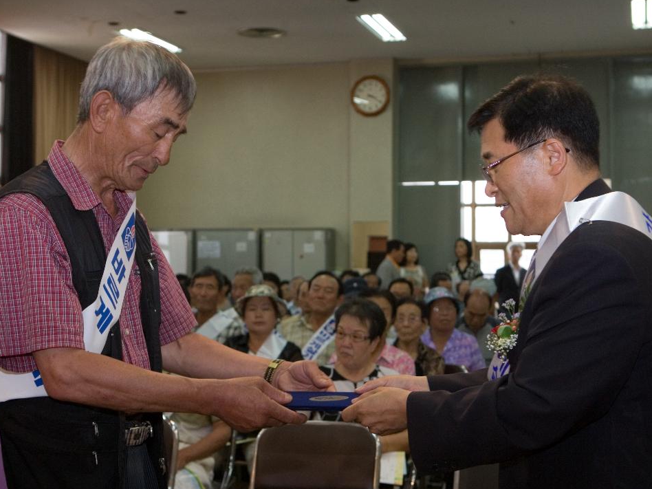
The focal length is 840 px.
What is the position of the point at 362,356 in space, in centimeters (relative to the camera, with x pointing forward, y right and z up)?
(451, 20, -60)

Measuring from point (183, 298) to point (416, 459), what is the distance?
82cm

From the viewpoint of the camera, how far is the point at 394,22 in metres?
11.9

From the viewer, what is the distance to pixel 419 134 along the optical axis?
14.6 m

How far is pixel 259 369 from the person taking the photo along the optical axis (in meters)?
2.46

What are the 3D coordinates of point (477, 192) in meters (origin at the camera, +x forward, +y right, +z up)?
(14.38, 2.60, 0.88)

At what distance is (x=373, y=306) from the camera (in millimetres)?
4678

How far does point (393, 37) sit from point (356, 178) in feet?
8.62

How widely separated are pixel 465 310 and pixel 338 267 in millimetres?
7245

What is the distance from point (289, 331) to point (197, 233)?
8287 millimetres

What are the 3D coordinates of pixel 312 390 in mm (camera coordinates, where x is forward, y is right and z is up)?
(2379, -38, -416)

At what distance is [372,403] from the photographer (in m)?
2.05

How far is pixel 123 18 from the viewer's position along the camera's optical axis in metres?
11.6

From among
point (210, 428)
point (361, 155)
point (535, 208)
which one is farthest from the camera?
point (361, 155)

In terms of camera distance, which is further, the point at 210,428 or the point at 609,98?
the point at 609,98

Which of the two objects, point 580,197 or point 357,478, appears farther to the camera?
point 357,478

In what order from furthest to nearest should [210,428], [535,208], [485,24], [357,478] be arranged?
[485,24] > [210,428] > [357,478] > [535,208]

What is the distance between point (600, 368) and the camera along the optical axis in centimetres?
162

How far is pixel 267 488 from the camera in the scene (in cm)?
351

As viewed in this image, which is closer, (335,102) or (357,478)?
(357,478)

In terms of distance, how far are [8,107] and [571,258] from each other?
12.4 meters

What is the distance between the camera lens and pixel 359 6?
11.0 metres

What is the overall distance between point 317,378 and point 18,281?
991 millimetres
